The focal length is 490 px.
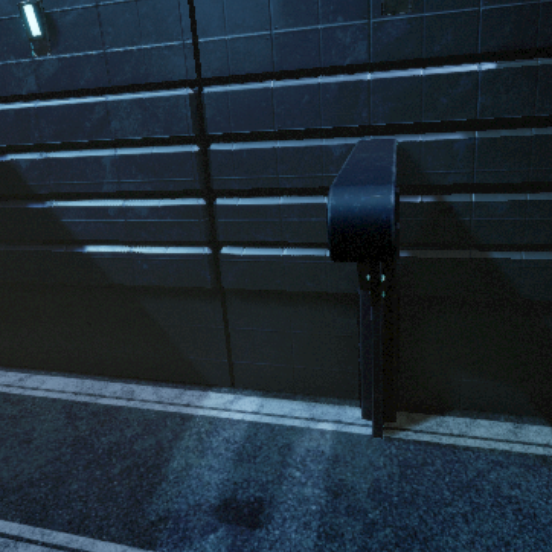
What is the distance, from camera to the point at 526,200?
288 inches

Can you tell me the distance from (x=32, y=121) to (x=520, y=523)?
10079 millimetres

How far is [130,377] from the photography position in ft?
35.5

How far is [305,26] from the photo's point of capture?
7.22 meters

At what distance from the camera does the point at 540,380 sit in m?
8.58

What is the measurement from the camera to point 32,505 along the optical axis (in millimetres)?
7702

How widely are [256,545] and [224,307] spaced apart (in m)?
4.15

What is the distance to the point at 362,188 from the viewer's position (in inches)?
172

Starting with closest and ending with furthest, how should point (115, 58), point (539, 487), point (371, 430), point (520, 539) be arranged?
point (520, 539) → point (539, 487) → point (115, 58) → point (371, 430)

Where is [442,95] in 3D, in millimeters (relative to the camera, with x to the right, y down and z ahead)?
(2419, -2653, 6999)

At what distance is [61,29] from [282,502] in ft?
28.2

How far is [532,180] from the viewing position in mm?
7188

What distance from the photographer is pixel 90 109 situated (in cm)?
831

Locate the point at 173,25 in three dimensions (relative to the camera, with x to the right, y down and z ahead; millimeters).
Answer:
(-1702, -4152, 7645)

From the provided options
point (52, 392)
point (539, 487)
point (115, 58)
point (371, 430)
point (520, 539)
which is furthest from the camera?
point (52, 392)

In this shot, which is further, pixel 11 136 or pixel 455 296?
pixel 11 136

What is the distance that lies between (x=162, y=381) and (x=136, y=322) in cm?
145

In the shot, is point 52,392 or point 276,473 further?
point 52,392

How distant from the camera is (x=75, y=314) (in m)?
10.4

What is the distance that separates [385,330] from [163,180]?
15.1 ft

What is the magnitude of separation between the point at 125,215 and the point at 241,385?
4089mm

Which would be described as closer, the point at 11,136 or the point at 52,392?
the point at 11,136

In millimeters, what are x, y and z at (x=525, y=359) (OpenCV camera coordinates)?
(4150, 1342, 8499)
